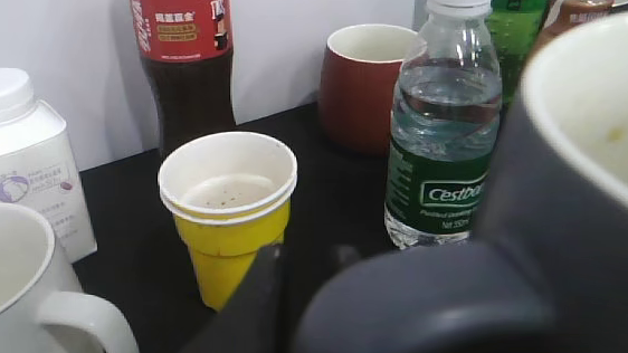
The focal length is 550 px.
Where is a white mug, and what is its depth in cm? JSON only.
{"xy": [3, 326], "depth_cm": 20.3}
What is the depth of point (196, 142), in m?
0.29
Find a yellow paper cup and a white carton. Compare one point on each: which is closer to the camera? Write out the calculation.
Yellow paper cup: at (229, 213), depth ~ 24.8 cm
White carton: at (15, 159), depth ~ 28.4 cm
Depths: 24.8 < 28.4
Closer: yellow paper cup
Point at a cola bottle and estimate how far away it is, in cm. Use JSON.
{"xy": [180, 36], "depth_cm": 31.3}
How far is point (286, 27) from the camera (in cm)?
44.6
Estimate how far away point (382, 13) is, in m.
0.49
